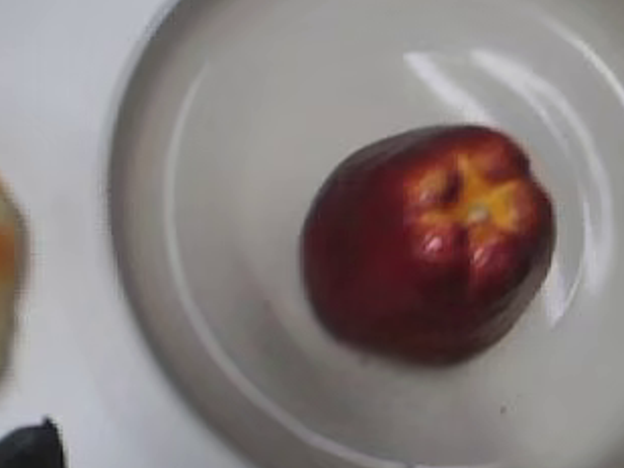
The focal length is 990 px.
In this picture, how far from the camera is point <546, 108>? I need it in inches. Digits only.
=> 13.3
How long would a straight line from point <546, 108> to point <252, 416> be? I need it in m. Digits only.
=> 0.144
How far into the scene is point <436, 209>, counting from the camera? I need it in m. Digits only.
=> 0.267
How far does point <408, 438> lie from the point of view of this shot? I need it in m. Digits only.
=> 0.316
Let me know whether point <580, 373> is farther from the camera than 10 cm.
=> Yep.
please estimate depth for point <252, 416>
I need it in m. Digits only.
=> 0.299
